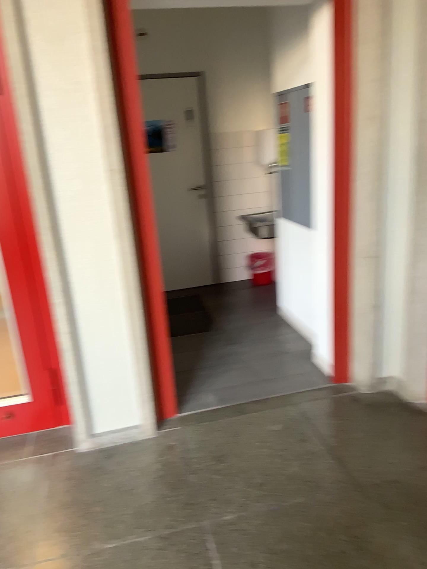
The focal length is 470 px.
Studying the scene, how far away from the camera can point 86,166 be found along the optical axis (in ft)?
6.89

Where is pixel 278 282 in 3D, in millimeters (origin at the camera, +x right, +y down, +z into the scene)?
(559, -5, 4145)

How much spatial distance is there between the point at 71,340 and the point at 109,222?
605 mm

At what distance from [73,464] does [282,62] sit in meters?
2.98

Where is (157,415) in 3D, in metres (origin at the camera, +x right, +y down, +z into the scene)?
(-0.31, 0.72, 2.55)

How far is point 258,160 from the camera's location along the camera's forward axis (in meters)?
4.68

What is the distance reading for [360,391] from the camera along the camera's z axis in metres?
2.75

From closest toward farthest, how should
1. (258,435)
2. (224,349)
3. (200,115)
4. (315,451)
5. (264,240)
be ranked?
(315,451) < (258,435) < (224,349) < (200,115) < (264,240)

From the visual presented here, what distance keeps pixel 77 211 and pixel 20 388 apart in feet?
3.50

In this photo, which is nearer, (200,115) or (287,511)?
(287,511)

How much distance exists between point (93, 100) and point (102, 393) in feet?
4.62

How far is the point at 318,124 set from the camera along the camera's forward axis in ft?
8.95

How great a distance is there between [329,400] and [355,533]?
3.10ft

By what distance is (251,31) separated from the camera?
4359 mm

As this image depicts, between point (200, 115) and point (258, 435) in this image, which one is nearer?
point (258, 435)

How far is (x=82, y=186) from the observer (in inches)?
83.5

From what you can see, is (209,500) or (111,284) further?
(111,284)

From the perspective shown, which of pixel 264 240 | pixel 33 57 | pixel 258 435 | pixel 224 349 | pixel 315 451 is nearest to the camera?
pixel 33 57

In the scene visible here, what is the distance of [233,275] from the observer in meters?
4.97

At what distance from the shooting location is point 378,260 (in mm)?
2541

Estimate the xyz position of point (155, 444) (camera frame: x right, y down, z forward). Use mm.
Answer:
(-301, 829, 2414)

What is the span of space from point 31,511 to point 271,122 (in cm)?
375

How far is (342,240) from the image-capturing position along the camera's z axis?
8.54 feet
